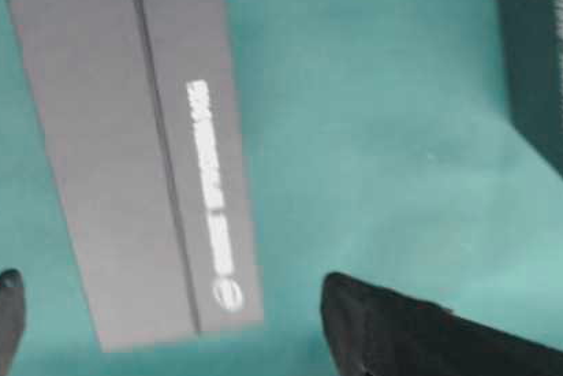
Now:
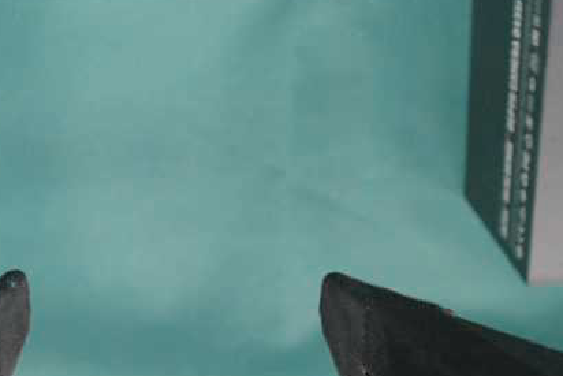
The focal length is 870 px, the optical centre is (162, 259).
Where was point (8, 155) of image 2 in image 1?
out of view
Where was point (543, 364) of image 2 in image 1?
on the gripper
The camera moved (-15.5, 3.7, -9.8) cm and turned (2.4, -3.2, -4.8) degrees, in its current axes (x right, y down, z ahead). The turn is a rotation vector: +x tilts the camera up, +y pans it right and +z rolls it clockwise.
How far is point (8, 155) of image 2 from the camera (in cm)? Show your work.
Match in image 1: out of view, so can't triangulate
Estimated depth ≈ 42.9 cm
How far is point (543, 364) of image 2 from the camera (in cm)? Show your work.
Match in image 1: it moves with the camera, so can't triangulate
Estimated depth ≈ 10.6 cm
